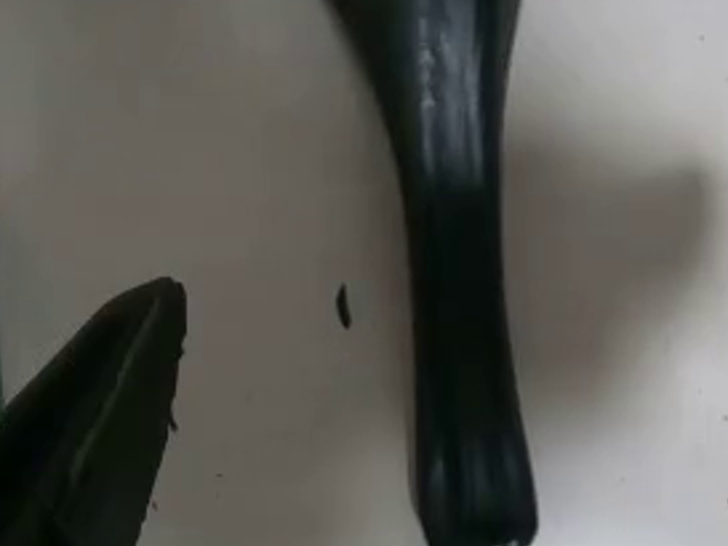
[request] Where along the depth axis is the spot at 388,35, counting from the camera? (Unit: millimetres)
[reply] 148 millimetres
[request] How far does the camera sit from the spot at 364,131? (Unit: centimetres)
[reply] 16.1 centimetres
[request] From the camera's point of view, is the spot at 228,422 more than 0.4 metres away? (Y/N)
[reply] N
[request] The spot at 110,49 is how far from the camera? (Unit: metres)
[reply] 0.159 metres
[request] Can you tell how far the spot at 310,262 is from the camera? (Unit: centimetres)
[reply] 16.2 centimetres
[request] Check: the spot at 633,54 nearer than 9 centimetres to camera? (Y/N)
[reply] N
